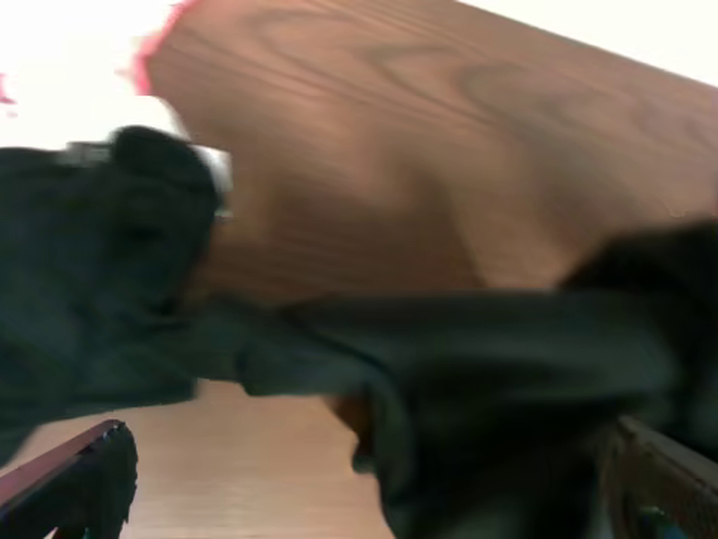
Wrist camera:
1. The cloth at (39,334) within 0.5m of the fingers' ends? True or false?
true
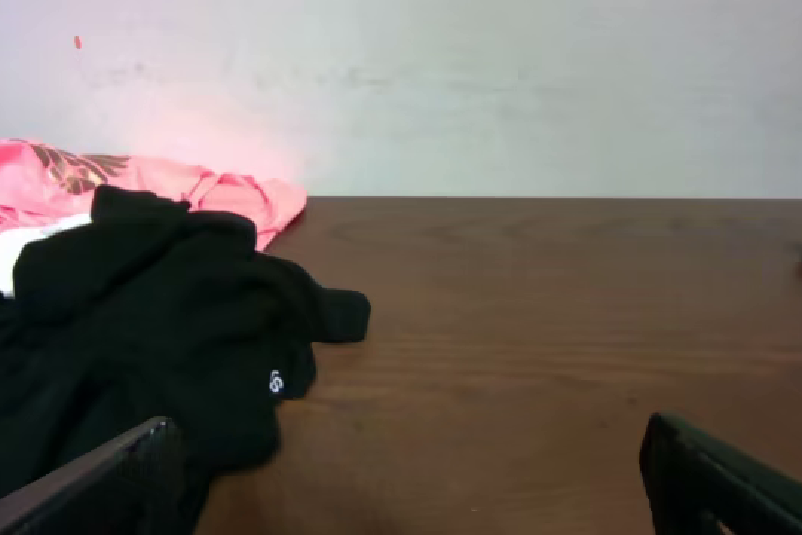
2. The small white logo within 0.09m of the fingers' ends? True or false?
false
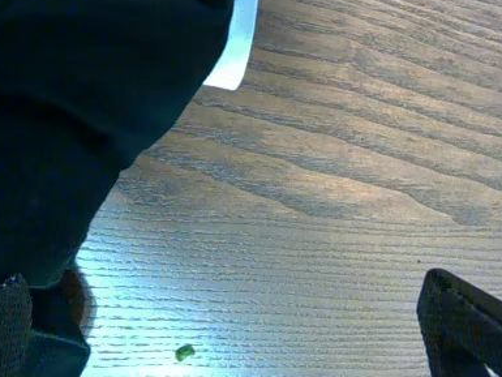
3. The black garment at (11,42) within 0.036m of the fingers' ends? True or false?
false
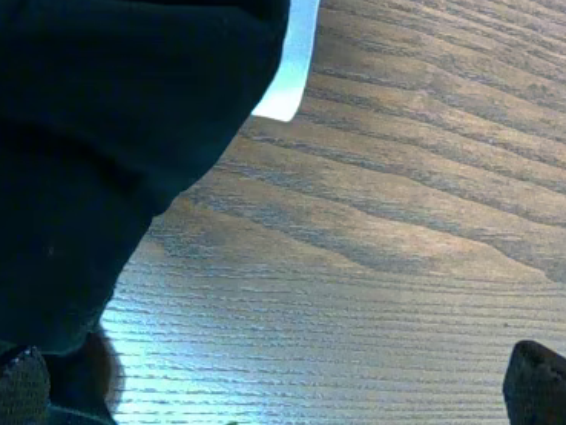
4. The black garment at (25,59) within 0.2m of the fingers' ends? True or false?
true
